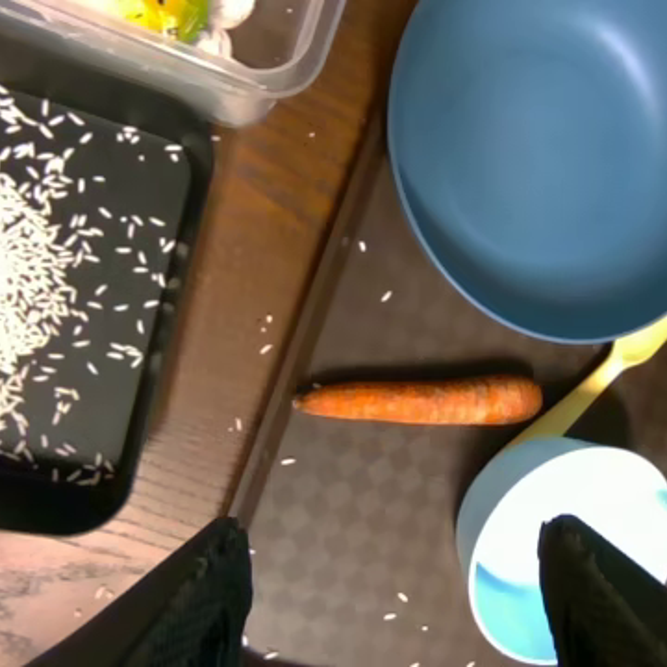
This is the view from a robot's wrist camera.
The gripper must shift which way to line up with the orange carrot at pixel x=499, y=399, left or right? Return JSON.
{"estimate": "right"}

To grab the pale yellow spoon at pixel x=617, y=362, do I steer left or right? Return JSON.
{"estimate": "right"}

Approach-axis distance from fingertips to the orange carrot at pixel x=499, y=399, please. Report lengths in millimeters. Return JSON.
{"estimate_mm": 198}

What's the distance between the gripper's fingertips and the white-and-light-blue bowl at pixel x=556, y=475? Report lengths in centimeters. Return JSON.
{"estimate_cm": 25.4}

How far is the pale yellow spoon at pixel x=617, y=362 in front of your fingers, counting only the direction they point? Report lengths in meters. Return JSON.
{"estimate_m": 0.237}

